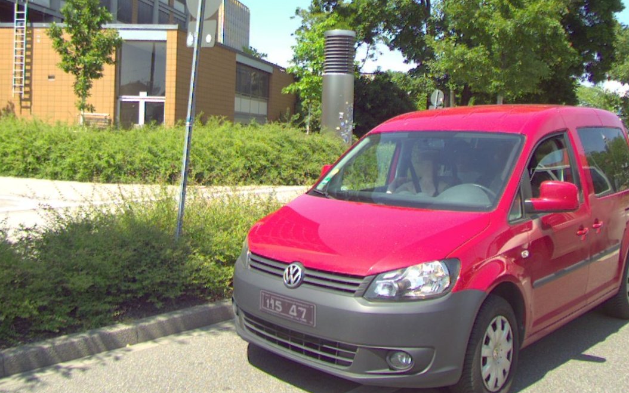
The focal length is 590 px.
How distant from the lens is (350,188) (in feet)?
15.1

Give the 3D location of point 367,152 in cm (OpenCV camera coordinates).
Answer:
(42, -35, 498)

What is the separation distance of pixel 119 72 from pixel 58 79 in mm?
2464

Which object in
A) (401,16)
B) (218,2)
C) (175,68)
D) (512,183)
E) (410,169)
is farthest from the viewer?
(401,16)

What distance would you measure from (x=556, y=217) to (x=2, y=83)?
906 inches

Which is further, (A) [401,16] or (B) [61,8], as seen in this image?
(A) [401,16]

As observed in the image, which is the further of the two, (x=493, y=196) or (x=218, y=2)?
(x=218, y=2)

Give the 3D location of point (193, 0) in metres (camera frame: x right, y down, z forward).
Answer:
(-1.10, -1.73, 5.22)

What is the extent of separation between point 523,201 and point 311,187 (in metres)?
1.56

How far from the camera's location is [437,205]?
13.2 feet

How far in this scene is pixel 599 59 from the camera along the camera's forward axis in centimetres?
3442

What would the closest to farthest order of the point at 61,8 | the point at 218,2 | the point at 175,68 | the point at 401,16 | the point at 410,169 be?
the point at 218,2 → the point at 410,169 → the point at 61,8 → the point at 175,68 → the point at 401,16

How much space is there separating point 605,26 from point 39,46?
2743cm

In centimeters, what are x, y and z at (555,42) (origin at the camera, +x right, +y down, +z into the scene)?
(1037, -658, 2775)

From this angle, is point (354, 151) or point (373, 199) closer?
point (373, 199)

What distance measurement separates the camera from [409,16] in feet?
107

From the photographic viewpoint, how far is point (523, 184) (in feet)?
16.0

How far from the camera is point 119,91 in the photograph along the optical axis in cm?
2223

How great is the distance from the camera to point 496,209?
12.7 feet

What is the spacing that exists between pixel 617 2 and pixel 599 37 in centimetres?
272

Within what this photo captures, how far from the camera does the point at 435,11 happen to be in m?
11.0

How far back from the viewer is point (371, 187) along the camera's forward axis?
189 inches

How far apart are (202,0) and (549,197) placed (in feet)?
10.3
